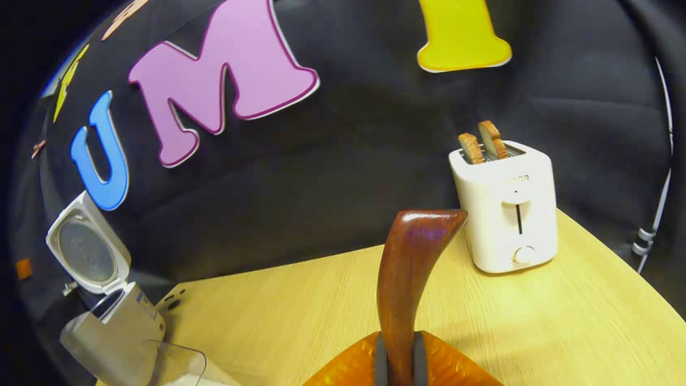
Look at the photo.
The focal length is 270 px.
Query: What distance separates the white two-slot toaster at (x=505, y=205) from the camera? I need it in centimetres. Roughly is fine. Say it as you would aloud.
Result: twenty-five centimetres
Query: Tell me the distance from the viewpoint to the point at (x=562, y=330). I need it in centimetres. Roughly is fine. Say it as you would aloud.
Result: fifteen centimetres
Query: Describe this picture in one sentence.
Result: A wrist or gripper camera looks over a light wooden table with a white toaster holding bread and a white appliance with its lid open, in front of a black backdrop with colourful letters, while a curved reddish-brown object stands out in the foreground.
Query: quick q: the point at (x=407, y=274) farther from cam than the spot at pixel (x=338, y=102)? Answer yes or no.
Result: no
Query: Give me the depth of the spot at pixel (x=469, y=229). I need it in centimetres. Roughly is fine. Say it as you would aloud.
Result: thirty centimetres
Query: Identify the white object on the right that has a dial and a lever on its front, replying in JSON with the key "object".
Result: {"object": "toaster"}
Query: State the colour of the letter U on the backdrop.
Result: Blue
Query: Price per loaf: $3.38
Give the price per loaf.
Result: $3.38
